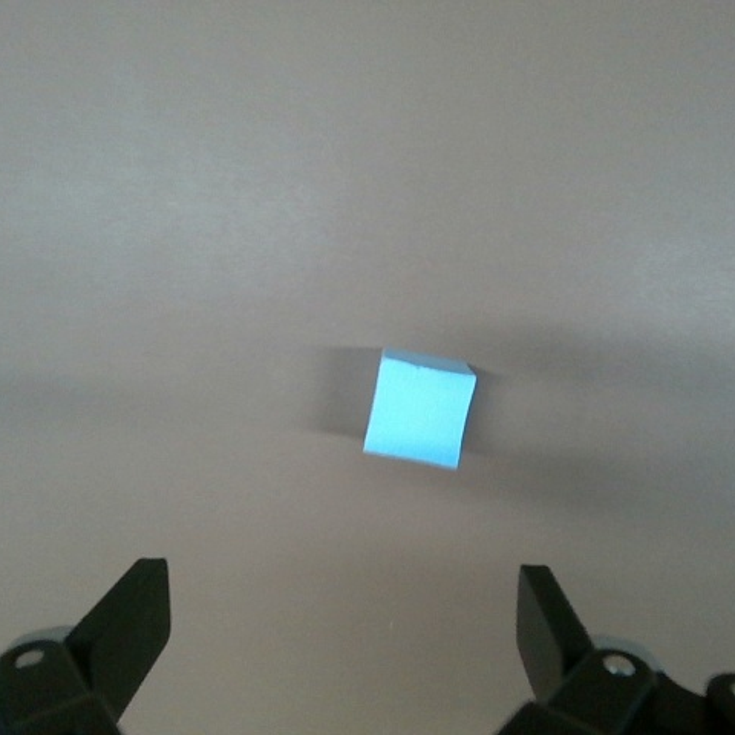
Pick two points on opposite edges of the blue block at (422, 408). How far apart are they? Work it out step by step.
Real size ≈ 5.7 cm
Edges: (374, 399), (466, 417)
Apparent size = √((466 - 374)² + (417 - 399)²) = 94 px
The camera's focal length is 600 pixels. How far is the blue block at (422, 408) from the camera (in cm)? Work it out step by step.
Depth = focal length · real size / apparent size = 600 · 5.7 / 94 = 36.4 cm
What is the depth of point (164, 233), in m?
0.407
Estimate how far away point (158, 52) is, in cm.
38.8
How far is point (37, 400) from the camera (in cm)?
42.7
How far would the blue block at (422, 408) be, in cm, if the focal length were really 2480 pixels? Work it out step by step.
Depth = focal length · real size / apparent size = 2480 · 5.7 / 94 = 150.4 cm
